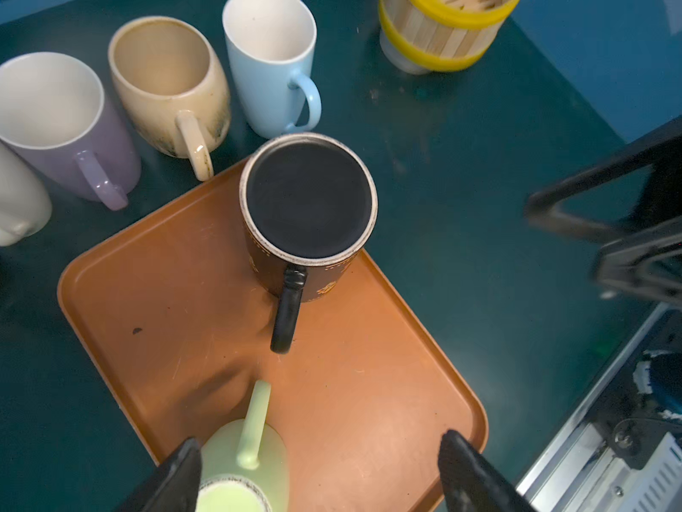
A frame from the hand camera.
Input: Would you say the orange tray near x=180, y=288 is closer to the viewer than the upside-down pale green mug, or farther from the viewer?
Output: farther
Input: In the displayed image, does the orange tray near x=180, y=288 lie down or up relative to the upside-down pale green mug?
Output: up
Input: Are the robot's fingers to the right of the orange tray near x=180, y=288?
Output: Yes.
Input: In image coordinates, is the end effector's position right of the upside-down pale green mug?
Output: Yes.
